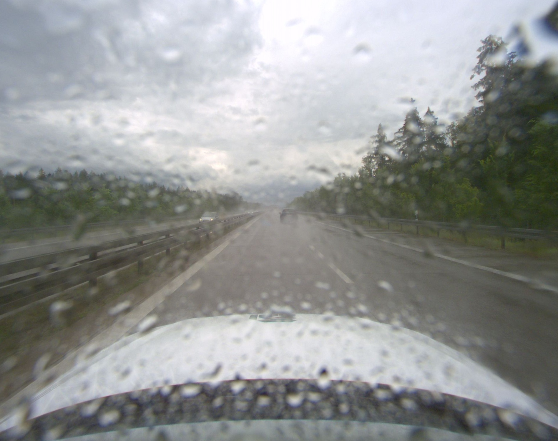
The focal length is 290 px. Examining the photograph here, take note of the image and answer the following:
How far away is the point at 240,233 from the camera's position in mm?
18285

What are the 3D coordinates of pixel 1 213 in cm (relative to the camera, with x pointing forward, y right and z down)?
(1946, -1969, -51)

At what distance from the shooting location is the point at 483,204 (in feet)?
55.9

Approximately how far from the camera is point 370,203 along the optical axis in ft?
108

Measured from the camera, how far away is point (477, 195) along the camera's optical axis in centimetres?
1690

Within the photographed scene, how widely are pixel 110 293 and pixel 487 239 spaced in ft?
48.6

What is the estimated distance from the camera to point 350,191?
41.9 meters

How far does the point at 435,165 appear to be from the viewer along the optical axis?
20.2 meters

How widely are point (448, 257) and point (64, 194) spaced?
31.2m

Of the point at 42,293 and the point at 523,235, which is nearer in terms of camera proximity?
the point at 42,293

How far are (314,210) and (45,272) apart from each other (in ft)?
127

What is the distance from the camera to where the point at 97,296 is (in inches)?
209

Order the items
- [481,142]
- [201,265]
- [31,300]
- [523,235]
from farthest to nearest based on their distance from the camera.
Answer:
[481,142] → [523,235] → [201,265] → [31,300]

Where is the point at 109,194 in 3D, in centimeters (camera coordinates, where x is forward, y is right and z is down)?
(3211, -1971, -297)

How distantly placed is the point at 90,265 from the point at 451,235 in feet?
55.4

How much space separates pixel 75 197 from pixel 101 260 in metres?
27.8

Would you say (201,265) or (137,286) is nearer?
(137,286)

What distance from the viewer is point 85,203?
29200mm

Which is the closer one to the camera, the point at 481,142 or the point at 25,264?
the point at 25,264

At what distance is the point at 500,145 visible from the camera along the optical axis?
1475cm

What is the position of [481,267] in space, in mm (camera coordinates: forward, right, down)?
(7381, 5004, 1125)

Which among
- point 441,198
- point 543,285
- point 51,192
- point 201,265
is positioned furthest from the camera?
point 51,192

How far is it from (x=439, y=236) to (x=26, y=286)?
16626 mm
